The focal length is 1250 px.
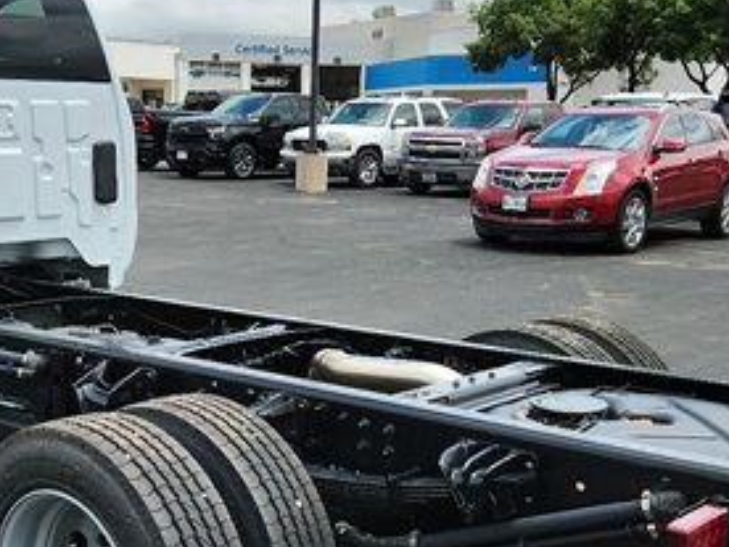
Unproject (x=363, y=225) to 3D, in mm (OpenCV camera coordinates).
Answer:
(-36, -674, 18110)

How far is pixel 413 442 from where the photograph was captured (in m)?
3.42

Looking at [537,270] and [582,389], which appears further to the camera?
[537,270]

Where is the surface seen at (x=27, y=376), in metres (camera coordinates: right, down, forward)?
(-1.20, 0.36, 4.33)

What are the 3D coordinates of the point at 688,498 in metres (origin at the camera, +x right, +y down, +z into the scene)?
(0.72, 0.51, 2.87)

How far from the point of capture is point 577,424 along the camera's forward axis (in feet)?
11.9

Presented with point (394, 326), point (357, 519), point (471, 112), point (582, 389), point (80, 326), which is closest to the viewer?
point (357, 519)

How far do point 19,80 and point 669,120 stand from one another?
40.5ft

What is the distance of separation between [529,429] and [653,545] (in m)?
0.40

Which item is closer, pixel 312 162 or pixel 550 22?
pixel 312 162

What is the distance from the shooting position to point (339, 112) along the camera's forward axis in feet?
91.6

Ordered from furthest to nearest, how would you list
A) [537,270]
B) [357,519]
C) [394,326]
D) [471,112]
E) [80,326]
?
[471,112]
[537,270]
[394,326]
[80,326]
[357,519]

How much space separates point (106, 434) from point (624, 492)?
4.16 ft

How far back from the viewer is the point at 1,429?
15.0 ft

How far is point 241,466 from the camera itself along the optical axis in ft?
10.0

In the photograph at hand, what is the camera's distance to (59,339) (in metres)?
4.30

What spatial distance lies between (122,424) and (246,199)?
19.4m

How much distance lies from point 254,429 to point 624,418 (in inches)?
46.1

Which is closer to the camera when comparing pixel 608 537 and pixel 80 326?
pixel 608 537

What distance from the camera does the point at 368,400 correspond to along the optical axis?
342 centimetres

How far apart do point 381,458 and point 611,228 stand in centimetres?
1223

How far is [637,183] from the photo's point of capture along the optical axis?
15.7 m

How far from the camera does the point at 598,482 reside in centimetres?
302
